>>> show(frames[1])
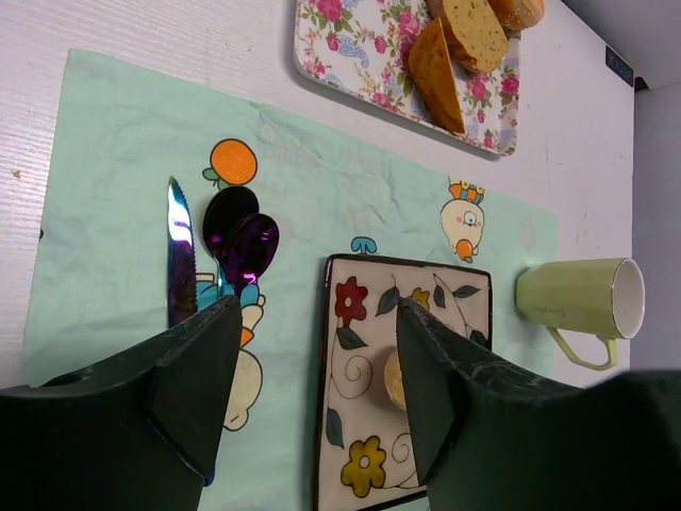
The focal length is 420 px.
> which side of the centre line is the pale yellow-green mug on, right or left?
Right.
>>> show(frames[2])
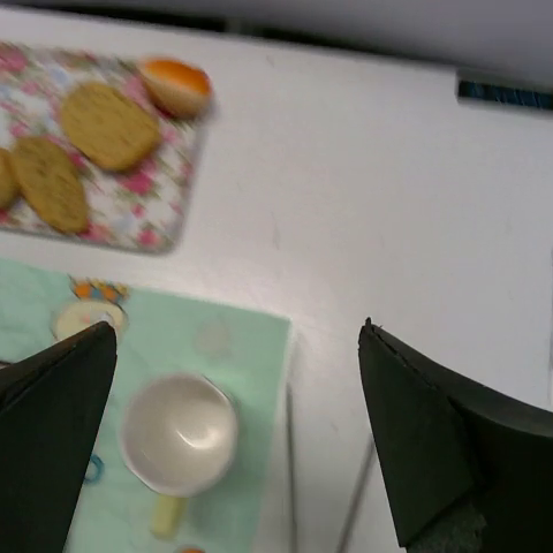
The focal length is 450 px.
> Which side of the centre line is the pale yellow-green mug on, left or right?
Left.
